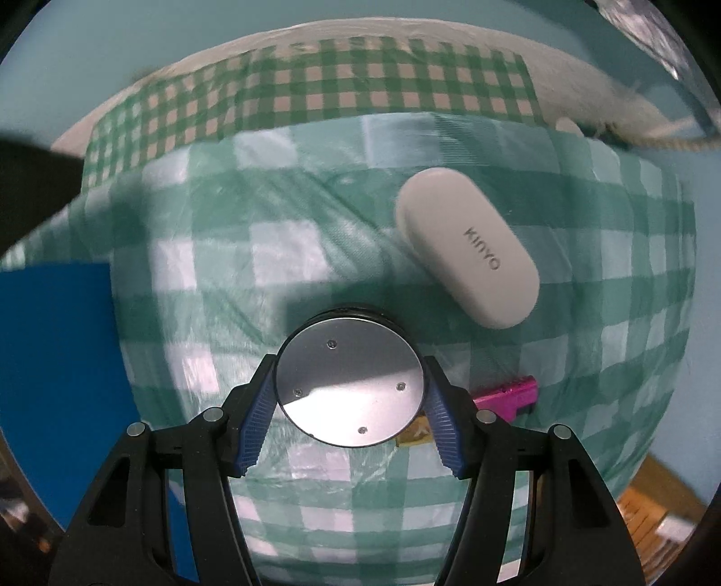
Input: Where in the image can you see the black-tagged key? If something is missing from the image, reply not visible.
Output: not visible
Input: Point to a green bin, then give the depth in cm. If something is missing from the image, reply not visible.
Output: not visible
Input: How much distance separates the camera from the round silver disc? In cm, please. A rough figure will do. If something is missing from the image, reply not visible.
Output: By my estimate, the round silver disc is 10 centimetres from the camera.
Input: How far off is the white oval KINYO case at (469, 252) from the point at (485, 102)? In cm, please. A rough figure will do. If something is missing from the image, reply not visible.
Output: The distance from the point at (485, 102) to the white oval KINYO case at (469, 252) is 52 centimetres.
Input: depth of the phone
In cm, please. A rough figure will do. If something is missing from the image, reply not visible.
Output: not visible
